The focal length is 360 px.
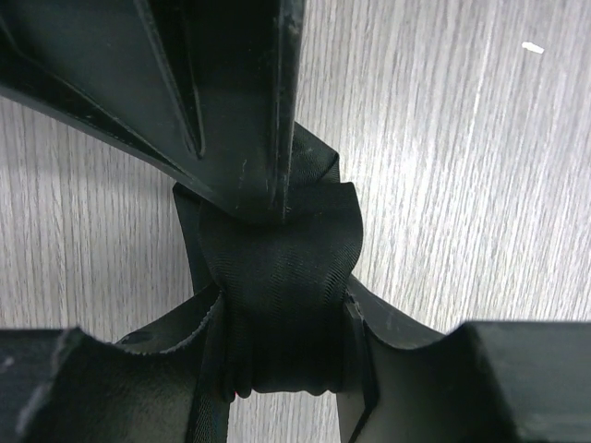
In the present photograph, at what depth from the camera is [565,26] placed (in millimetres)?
143

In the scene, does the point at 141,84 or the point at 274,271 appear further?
the point at 274,271

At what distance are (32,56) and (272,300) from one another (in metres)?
0.08

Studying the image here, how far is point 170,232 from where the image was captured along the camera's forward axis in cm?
15.3

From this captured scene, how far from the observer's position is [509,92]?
0.483 feet

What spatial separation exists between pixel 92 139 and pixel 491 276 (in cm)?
18.1

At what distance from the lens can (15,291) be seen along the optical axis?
6.13 inches

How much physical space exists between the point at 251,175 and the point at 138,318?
0.10m

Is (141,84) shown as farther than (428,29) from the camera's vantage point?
No

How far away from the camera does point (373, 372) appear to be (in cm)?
7.0

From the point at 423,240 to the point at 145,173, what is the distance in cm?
12.1

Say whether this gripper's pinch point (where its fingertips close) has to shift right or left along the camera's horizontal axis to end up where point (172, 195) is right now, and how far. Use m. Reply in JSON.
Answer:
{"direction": "left", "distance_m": 0.048}

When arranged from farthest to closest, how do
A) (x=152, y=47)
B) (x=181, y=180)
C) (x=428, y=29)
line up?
(x=428, y=29)
(x=181, y=180)
(x=152, y=47)

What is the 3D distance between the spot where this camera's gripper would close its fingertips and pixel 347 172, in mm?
47

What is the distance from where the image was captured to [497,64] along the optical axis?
0.14m

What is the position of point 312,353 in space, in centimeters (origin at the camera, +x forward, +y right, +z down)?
(10.9, 0.5, 3.9)

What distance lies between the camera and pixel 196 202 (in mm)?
143

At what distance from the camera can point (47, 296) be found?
157 mm

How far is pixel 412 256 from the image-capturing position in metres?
0.16

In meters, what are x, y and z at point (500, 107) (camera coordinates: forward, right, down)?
(0.148, 0.085, -0.048)

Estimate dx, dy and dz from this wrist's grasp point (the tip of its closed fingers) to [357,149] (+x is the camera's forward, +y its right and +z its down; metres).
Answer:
(0.000, 0.029, -0.049)

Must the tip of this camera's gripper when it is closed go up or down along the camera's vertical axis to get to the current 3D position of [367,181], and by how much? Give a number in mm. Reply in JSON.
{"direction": "up", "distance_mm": 36}

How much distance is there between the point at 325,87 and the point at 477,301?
0.12 metres

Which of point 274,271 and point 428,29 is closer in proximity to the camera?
point 274,271

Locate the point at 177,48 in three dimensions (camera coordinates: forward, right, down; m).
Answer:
(0.063, -0.021, -0.031)

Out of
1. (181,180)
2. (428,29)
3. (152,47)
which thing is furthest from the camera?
(428,29)
